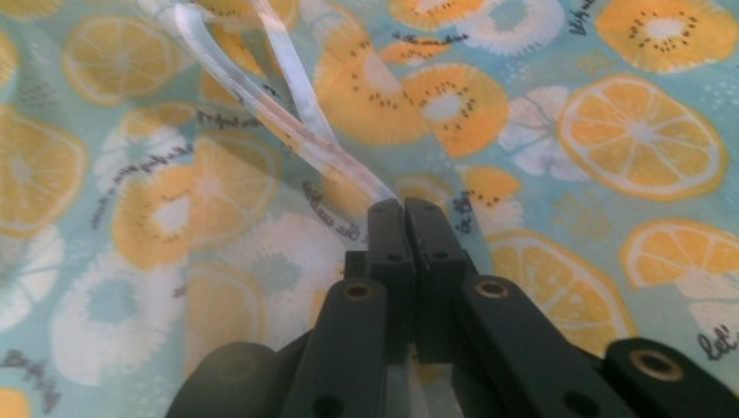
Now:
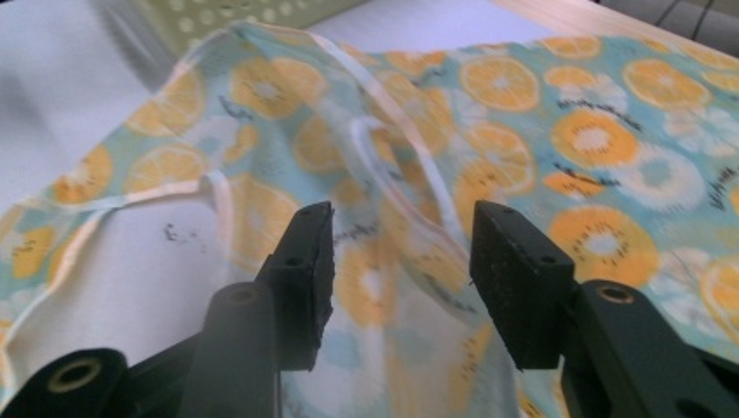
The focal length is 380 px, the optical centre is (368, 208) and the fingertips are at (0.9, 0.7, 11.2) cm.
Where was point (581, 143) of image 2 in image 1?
[423, 5]
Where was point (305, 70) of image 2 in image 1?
out of view
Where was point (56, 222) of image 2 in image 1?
out of view
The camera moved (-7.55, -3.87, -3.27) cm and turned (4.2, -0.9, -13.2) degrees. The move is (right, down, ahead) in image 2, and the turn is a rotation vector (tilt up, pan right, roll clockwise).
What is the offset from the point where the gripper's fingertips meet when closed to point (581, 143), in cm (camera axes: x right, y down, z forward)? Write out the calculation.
Match in image 1: (423, 5)
Lens distortion: small
Without the rotation = (423, 5) rotated by (-4.2, 0.9, 13.2) degrees = (468, 56)
Parallax in x = 468 − 581 = -113 px
Pixels from centre = 468 − 368 = 100 px
Depth = (focal length × move right − pixels from centre × move ahead) ÷ parallax = (380 × (-7.55) − 100 × (-3.27)) ÷ (-113) = (-2869 − (-327)) ÷ (-113) = -2542 ÷ (-113) = 22.5 cm
Right of the camera = (x − centre x) × depth ÷ focal length = (581 − 368) × 22.5 ÷ 380 = 12.6 cm
Down from the camera = (y − centre y) × depth ÷ focal length = (143 − 208) × 22.5 ÷ 380 = -3.8 cm
From the fingertips = (right, down, depth) − fingertips = (12.6, -3.8, 22.5) − (0.9, 0.7, 11.2) = (11.7, -4.5, 11.3) cm
Between the fingers? no
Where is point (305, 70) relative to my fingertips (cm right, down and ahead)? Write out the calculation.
Match in image 1: out of view, so can't triangulate
Depth by eye ≈ 23.5 cm
Right of the camera = (x − centre x) × depth ÷ focal length = (305 − 368) × 23.5 ÷ 380 = -3.9 cm
Down from the camera = (y − centre y) × depth ÷ focal length = (70 − 208) × 23.5 ÷ 380 = -8.5 cm
From the fingertips = (right, down, depth) − fingertips = (-3.9, -8.5, 23.5) − (0.9, 0.7, 11.2) = (-4.8, -9.2, 12.3) cm
Between the fingers? no
